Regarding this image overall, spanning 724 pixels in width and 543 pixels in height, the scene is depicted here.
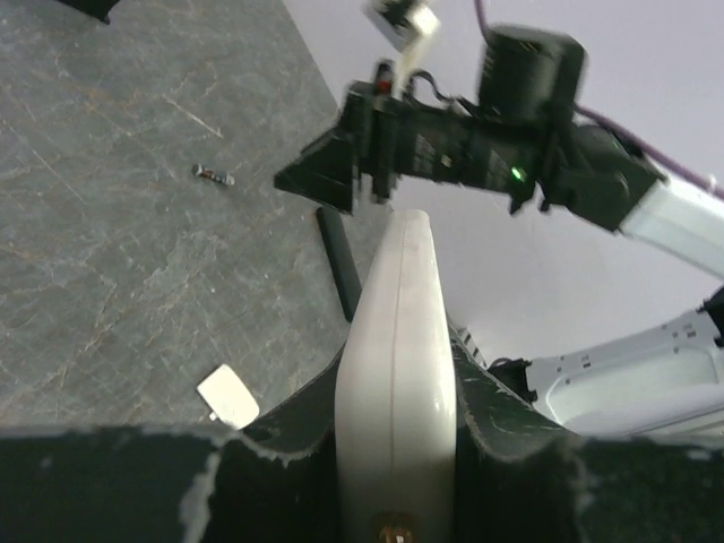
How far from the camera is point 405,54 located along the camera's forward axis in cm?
34.3

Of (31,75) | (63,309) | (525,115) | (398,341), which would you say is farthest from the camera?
(31,75)

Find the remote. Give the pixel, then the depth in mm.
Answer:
(229,396), 380 mm

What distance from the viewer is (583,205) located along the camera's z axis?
348mm

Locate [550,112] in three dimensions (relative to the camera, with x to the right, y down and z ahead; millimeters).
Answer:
(136, -115, 340)

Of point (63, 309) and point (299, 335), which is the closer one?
point (63, 309)

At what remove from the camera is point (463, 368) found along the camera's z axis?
102mm

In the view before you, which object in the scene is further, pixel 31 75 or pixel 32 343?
pixel 31 75

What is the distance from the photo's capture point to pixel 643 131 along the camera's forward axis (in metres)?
0.684

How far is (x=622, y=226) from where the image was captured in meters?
0.361

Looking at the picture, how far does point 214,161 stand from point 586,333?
2.082 feet

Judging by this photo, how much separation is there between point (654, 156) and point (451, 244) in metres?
0.474

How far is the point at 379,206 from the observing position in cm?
79.0

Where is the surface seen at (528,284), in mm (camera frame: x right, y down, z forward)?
(284, 22, 806)

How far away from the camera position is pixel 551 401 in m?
0.504

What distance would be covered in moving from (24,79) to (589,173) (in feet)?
1.319

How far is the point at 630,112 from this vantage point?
685 mm

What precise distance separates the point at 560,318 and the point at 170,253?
636 mm
